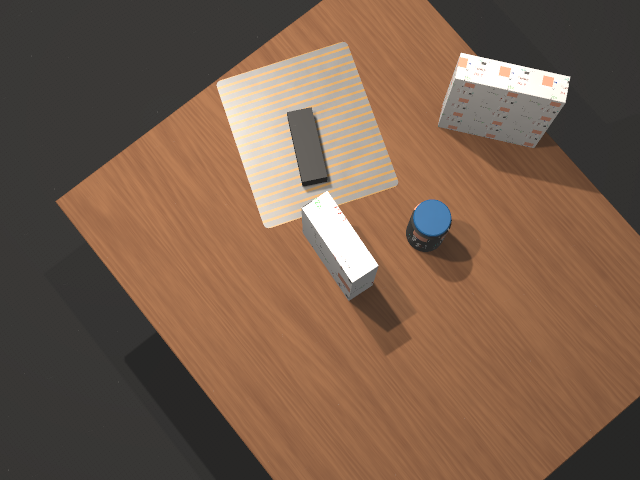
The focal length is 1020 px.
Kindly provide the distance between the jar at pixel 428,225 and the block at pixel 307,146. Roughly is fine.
roughly 33cm
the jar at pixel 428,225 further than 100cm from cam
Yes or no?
yes
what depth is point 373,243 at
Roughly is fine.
roughly 212cm
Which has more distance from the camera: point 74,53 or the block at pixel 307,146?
point 74,53
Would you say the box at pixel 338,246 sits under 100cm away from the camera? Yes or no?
no
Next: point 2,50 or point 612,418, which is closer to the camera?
point 612,418
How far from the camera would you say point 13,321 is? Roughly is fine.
roughly 280cm
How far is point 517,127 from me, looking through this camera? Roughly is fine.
roughly 207cm
